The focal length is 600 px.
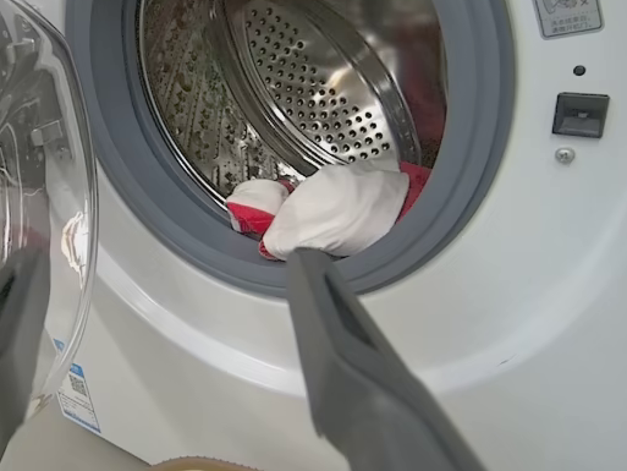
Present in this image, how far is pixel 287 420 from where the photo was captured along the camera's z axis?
1.664 feet

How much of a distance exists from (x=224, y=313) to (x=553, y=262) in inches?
9.79

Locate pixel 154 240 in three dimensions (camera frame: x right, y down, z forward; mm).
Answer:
(-137, 7, 509)

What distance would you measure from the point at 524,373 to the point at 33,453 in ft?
1.857

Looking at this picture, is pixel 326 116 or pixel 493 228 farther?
pixel 326 116

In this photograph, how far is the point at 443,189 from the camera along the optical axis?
1.230ft

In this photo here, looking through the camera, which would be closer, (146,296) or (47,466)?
(146,296)

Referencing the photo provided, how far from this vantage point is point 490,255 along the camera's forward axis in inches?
15.27

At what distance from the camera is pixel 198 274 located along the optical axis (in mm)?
506

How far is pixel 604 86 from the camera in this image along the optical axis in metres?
0.320

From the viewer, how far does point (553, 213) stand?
36.0 centimetres

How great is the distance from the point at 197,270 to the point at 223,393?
0.110 meters

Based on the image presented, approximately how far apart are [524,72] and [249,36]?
438 mm

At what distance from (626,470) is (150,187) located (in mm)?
362

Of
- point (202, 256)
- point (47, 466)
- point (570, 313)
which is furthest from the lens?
point (47, 466)

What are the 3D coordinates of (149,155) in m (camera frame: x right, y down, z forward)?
(-0.142, -0.068, 0.509)

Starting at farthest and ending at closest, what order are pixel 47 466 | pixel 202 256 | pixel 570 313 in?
pixel 47 466 > pixel 202 256 > pixel 570 313

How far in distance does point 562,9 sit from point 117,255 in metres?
0.391

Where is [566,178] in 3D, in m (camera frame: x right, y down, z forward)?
(0.126, -0.031, 0.348)

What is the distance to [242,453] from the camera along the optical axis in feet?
1.834

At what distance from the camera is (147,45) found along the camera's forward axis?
1.679 ft

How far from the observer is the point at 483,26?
323 mm
